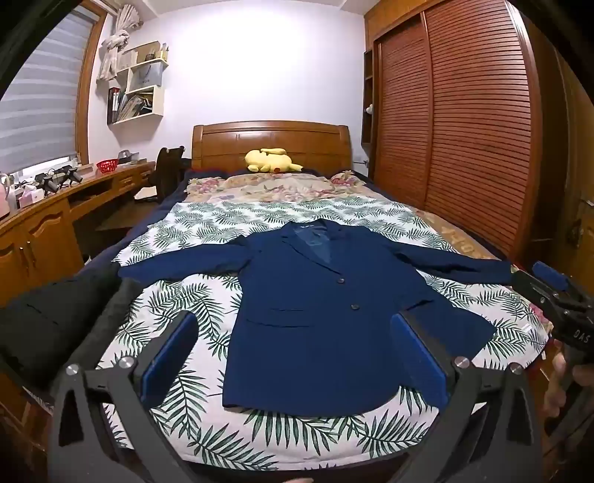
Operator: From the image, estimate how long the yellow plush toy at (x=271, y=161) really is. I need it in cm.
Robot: roughly 38.6 cm
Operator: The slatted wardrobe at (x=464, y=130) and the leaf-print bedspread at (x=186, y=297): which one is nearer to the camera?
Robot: the leaf-print bedspread
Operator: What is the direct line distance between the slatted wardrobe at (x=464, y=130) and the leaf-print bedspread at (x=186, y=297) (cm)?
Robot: roughly 128.2 cm
